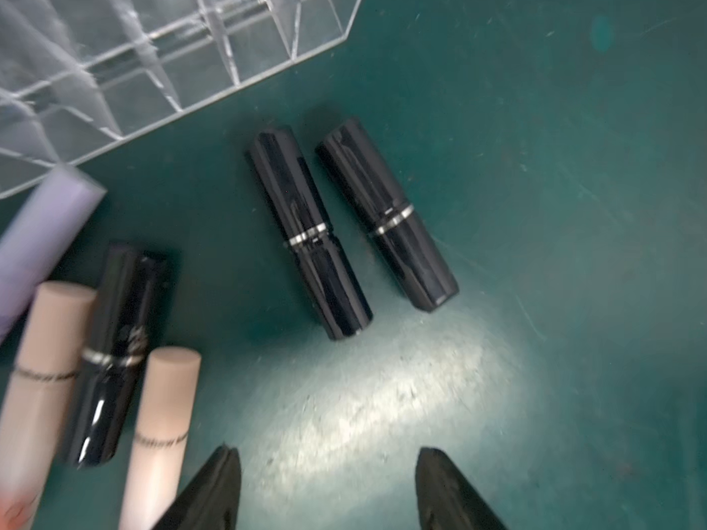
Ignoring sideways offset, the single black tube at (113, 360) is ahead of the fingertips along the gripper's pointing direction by three centimetres.
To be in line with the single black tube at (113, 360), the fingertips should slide eight centimetres to the left.
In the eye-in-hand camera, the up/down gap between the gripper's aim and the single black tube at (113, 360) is one centimetre up.
